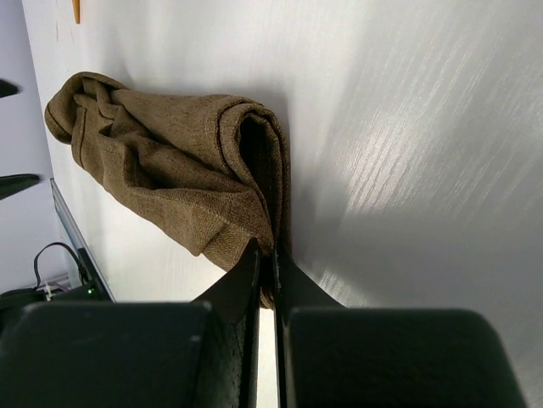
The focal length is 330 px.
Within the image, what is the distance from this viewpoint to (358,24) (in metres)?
0.101

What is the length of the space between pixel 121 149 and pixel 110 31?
139 mm

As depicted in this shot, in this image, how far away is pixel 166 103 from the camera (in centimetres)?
16.5

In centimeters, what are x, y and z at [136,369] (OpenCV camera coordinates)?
(-1.2, 1.5, 3.0)

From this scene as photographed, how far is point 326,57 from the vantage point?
112mm

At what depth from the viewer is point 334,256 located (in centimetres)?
13.0

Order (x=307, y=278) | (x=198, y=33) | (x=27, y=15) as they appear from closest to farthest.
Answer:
1. (x=307, y=278)
2. (x=198, y=33)
3. (x=27, y=15)

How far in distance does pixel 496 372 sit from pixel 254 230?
0.100m

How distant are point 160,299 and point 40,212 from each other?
22.85 inches

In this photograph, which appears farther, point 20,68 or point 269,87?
point 20,68

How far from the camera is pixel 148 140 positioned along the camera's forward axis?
7.08 inches

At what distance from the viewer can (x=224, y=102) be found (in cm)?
12.8

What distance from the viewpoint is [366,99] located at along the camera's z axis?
105 mm

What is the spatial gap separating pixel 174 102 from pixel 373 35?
0.327 feet

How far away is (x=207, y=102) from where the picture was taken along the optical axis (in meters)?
0.138

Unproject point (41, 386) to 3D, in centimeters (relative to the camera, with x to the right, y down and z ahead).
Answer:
(-2.0, 1.6, 2.9)

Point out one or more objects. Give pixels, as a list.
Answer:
- orange utensil (76,11)

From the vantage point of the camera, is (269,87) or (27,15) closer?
(269,87)
